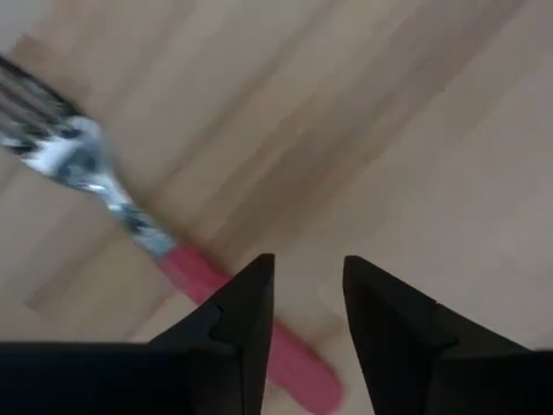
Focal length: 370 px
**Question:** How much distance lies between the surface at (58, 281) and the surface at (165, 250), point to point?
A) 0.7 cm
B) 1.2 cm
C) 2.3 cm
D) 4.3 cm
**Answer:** D

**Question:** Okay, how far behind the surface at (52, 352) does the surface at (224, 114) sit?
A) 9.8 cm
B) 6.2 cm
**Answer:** A

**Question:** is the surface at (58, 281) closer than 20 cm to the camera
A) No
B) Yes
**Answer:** B

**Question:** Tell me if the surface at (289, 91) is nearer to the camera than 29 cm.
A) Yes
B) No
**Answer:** A

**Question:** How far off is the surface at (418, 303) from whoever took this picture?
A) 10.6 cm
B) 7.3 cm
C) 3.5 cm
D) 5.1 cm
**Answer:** B

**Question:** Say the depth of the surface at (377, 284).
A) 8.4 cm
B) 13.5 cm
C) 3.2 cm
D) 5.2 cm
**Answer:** A

